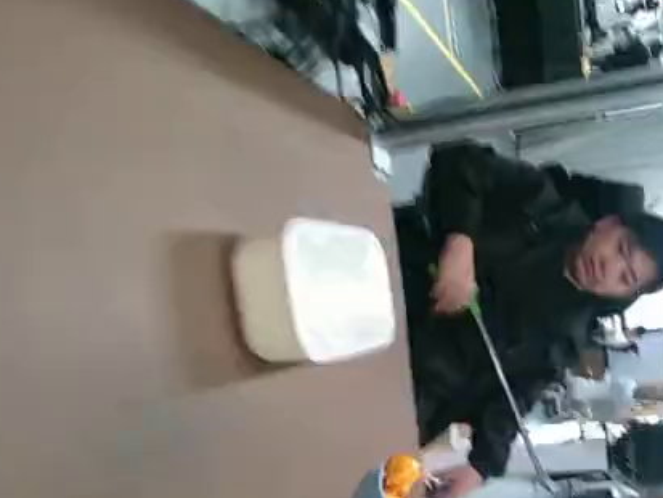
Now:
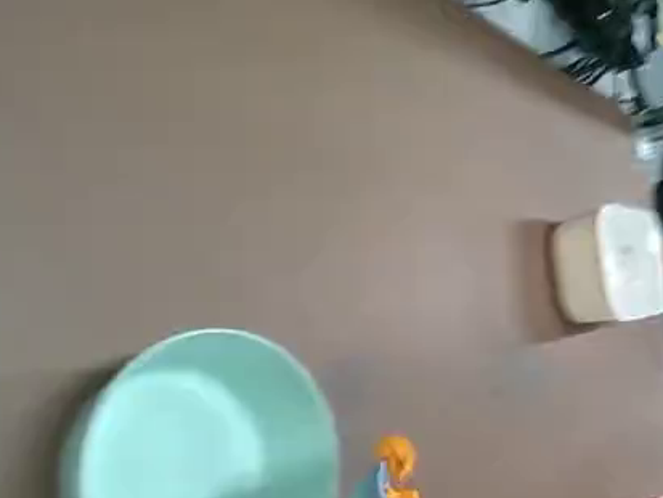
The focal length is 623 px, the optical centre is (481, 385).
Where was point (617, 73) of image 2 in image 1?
[341, 65]
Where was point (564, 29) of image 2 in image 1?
[269, 7]
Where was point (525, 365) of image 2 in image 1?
[183, 420]
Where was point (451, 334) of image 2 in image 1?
[32, 393]
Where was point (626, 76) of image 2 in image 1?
[355, 71]
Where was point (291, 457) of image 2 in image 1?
out of view
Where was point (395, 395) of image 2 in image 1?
out of view
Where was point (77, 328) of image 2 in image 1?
out of view
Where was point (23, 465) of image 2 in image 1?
out of view
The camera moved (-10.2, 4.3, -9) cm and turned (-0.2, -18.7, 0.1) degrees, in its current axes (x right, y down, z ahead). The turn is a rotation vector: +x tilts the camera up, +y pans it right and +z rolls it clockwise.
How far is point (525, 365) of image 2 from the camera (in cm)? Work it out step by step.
Same point in image 1: (183, 420)
Lens distortion: small
With the camera's turn undone = (183, 420) rotated by (0.2, 18.7, -0.1) degrees = (406, 415)
Parallax in x = 406 − 525 = -119 px
Pixels from centre = 406 − 481 = -75 px
Depth = (focal length × move right − pixels from centre × move ahead) / parallax = (623 × (-10.2) − (-75) × (-9)) / (-119) = (-6354.6 − 675) / (-119) = -7029.6 / (-119) = 59.1 cm
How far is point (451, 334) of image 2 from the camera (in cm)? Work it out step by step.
Same point in image 1: (32, 393)
Lens distortion: too large to triangulate
Estimated depth ≈ 48.9 cm
